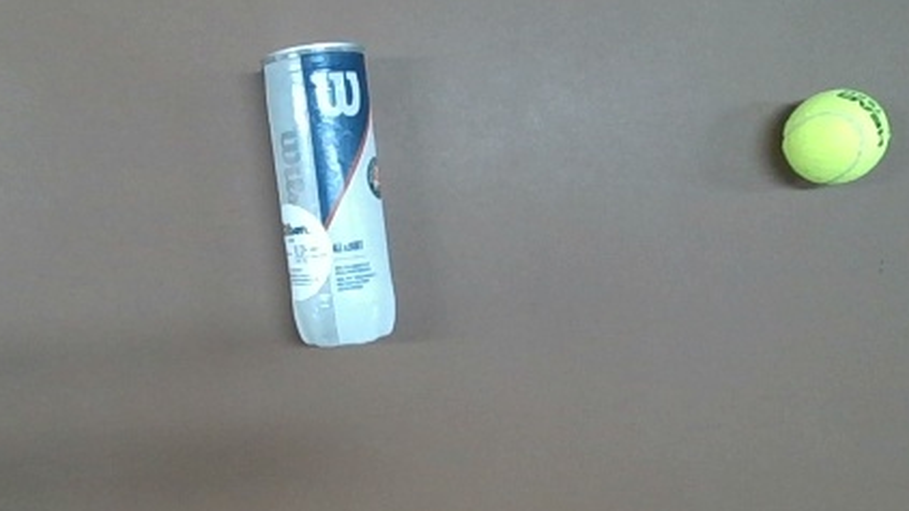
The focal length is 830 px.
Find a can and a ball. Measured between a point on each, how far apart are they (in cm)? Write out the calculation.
Can: at (316, 82), depth ≈ 55.9 cm
Ball: at (839, 132), depth ≈ 57.6 cm
Gap in the image plane ≈ 36.5 cm
Depth gap = 57.6 − 55.9 = 1.7 cm
Total distance = √(gap in the image plane² + depth gap²) = √(36.5² + 1.7²) = 36.5 cm
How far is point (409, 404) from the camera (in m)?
0.670
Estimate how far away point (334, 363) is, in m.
0.667
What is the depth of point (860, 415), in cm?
66.0
